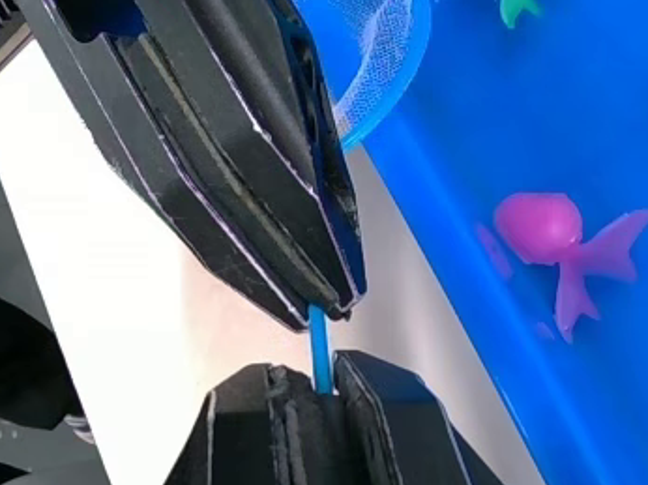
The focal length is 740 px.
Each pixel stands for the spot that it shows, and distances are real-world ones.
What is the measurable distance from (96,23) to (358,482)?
75 millimetres

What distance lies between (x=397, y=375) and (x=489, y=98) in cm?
15.7

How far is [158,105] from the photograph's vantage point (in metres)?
0.104

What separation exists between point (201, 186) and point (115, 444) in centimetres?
19.3

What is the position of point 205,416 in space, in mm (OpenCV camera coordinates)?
(-12, 18, 74)

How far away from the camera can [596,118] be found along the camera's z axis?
0.207 metres

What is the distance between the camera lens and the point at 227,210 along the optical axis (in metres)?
0.100

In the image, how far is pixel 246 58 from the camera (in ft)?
0.322

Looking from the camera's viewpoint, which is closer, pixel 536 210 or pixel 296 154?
pixel 296 154

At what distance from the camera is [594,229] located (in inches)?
7.75

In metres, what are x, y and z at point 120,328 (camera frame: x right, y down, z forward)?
(-0.080, 0.034, 0.284)

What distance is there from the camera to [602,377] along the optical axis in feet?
0.604

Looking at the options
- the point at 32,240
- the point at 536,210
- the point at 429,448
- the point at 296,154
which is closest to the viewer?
the point at 429,448

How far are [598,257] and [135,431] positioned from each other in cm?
16.8

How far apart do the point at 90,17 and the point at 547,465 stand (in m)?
0.102

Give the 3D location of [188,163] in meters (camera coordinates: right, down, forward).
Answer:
(-0.019, -0.011, 0.101)

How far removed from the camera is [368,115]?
0.151 meters

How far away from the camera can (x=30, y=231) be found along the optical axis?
0.330 metres

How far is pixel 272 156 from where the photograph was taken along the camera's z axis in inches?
3.83

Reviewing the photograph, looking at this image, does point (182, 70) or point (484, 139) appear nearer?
point (182, 70)

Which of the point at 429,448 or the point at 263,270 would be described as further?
the point at 263,270

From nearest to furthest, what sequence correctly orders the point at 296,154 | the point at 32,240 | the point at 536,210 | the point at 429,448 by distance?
the point at 429,448
the point at 296,154
the point at 536,210
the point at 32,240
